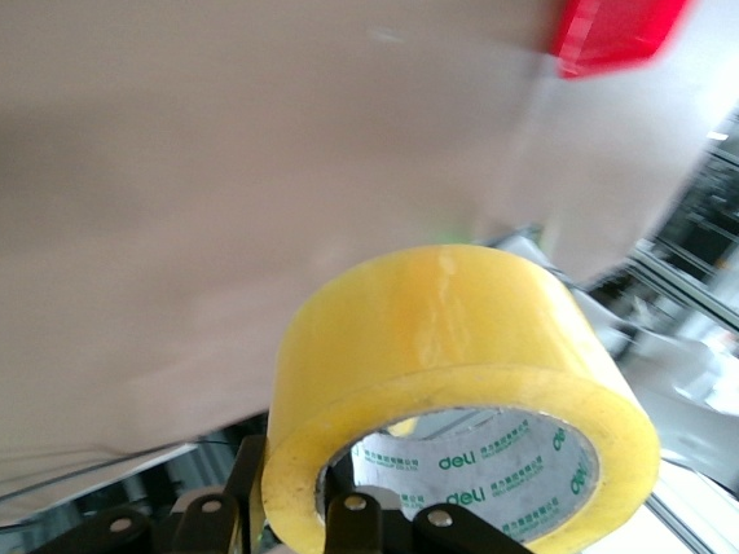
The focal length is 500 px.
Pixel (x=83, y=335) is 0 inches above the table.
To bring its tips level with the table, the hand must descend 15 inches.
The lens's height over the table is 17 inches.
